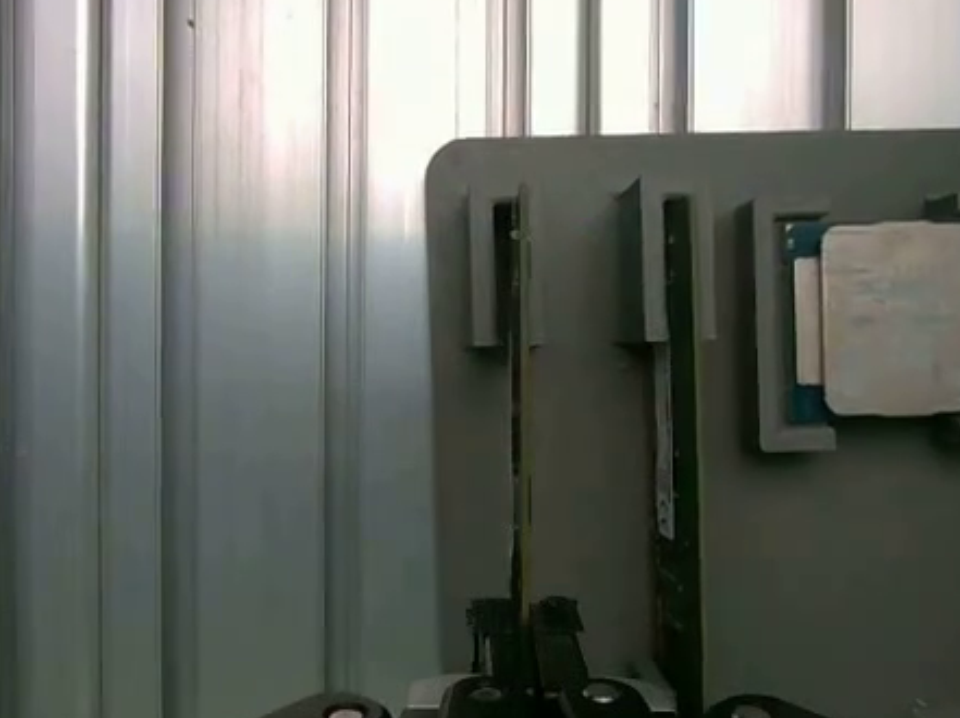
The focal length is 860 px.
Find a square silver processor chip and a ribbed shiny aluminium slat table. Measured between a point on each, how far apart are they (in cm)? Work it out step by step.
Square silver processor chip: at (902, 316), depth ≈ 19.0 cm
Ribbed shiny aluminium slat table: at (203, 370), depth ≈ 20.7 cm
Difference in the image plane ≈ 16.1 cm
Depth difference = 20.7 − 19.0 = 1.7 cm
Straight-line distance = √(difference in the image plane² + depth difference²) = √(16.1² + 1.7²) = 16.2 cm
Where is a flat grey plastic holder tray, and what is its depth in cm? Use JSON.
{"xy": [858, 566], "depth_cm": 20.4}
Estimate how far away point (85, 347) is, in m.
0.206
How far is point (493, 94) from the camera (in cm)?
20.9
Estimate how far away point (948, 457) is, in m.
0.204
